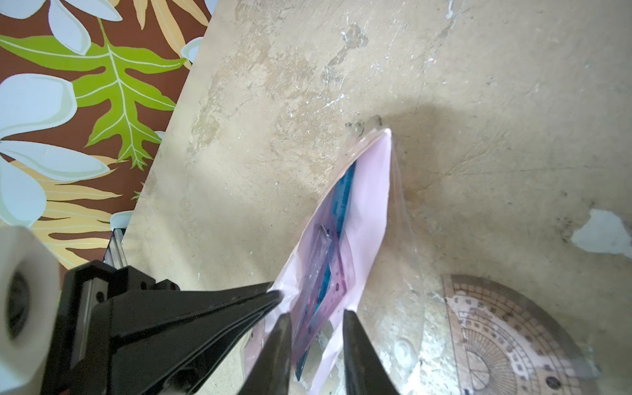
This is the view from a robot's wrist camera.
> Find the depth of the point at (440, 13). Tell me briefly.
The point at (440, 13) sits about 17.8 cm away.
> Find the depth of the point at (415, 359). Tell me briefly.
The point at (415, 359) sits about 14.7 cm away.
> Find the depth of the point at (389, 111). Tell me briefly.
The point at (389, 111) sits about 18.7 cm away.
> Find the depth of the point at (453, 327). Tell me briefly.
The point at (453, 327) sits about 13.9 cm away.
